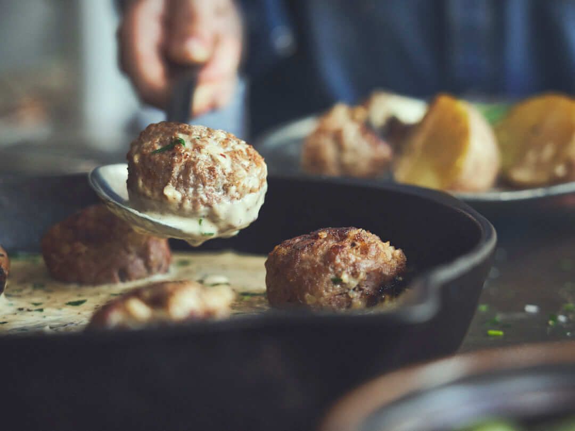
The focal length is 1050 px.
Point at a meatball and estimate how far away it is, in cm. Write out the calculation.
Pixel: (164, 305)
Opposite edges: (92, 315), (234, 295)
Span in pixels = sqrt((234 - 92)^2 + (315 - 295)^2) = 143 px
Physical span ≈ 4.1 cm
Distance = focal length * physical span / span in pixels = 1050 * 4.1 / 143 = 30.1 cm
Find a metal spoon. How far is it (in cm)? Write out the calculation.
Pixel: (119, 172)
Opposite edges: (122, 218), (189, 67)
Span in pixels = sqrt((189 - 122)^2 + (218 - 67)^2) = 165 px
Physical span ≈ 6.2 cm
Distance = focal length * physical span / span in pixels = 1050 * 6.2 / 165 = 39.5 cm
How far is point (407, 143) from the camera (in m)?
0.566
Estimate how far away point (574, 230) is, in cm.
53.4
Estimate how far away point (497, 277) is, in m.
0.459
